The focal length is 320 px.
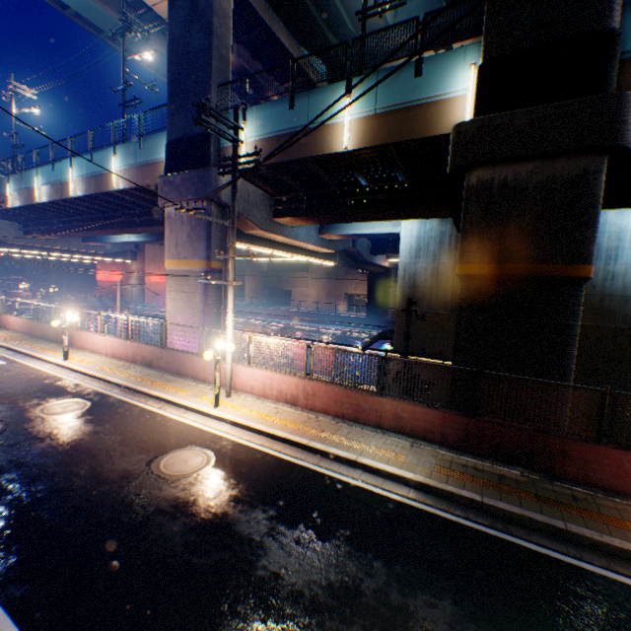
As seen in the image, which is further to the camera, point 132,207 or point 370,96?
point 132,207

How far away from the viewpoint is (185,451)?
26.6ft

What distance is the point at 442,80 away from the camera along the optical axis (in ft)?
33.5

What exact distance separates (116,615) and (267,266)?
2532 inches

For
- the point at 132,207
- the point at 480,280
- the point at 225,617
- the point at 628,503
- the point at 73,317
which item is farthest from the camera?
the point at 132,207

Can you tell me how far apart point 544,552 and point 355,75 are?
3360cm

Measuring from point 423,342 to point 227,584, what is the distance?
17.0m

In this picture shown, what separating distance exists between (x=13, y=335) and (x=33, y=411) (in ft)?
48.7

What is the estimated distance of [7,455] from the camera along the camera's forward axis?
752cm

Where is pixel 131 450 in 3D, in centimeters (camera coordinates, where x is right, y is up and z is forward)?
(-467, -342, 802)

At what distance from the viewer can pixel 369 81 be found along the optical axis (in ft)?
37.2

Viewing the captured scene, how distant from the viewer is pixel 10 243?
1297 inches

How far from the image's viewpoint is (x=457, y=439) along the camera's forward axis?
27.6 ft

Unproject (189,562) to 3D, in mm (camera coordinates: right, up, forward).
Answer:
(-1960, -3850, 4918)

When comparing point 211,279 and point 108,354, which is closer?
point 211,279

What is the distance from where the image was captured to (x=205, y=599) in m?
4.35

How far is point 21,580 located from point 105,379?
959cm

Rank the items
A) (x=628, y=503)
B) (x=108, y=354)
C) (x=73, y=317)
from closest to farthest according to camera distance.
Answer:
(x=628, y=503) < (x=73, y=317) < (x=108, y=354)

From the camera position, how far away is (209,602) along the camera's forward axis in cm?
432

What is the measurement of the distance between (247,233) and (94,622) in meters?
16.5

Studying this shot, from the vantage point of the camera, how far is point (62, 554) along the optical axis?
16.2 ft

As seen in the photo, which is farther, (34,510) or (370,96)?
(370,96)

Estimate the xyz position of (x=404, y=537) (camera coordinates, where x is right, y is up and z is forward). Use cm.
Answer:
(159, -397, 564)
